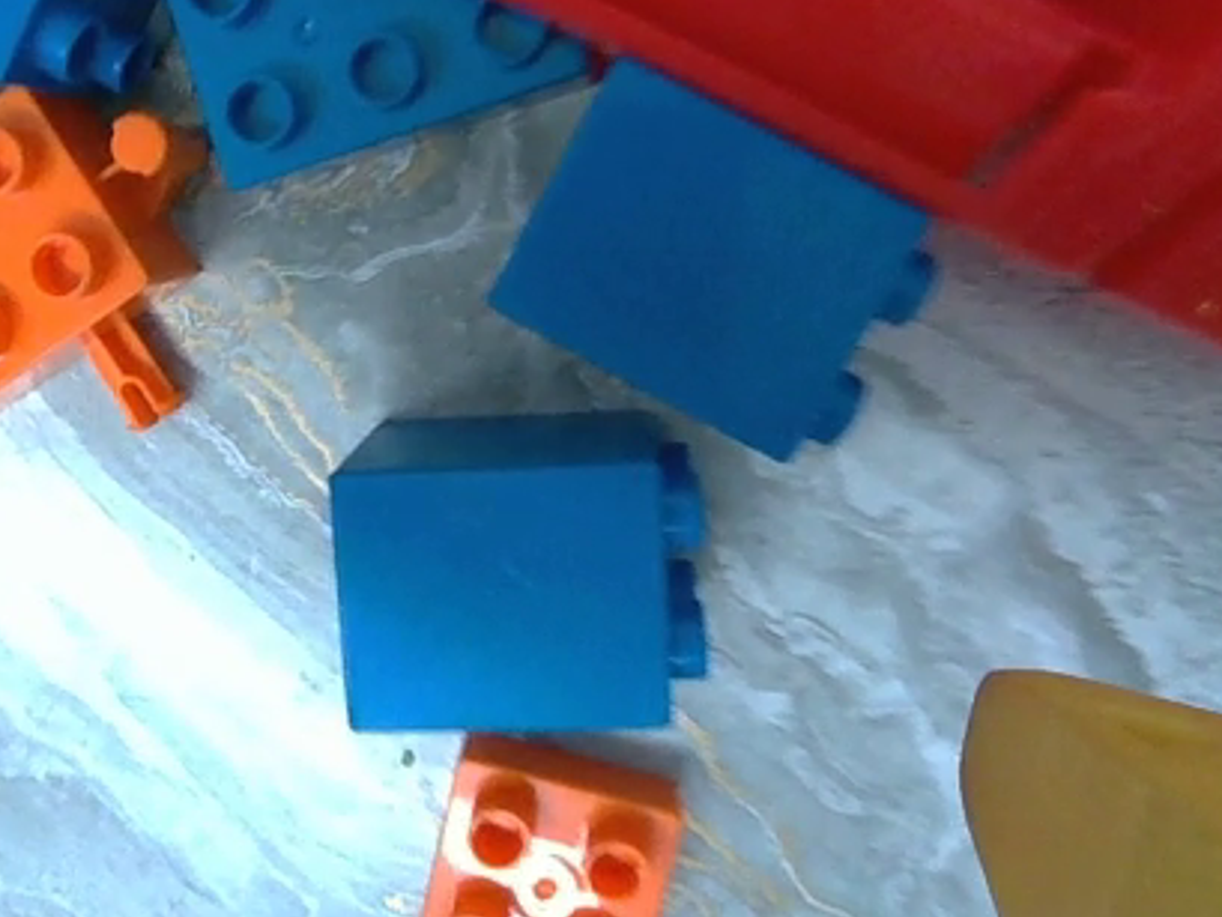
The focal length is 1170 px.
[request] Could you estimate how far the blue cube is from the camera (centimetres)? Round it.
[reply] 13 cm
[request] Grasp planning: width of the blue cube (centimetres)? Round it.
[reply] 4 cm
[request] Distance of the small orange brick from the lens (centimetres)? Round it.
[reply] 16 cm
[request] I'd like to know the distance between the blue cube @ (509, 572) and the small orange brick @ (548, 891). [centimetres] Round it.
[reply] 6 cm
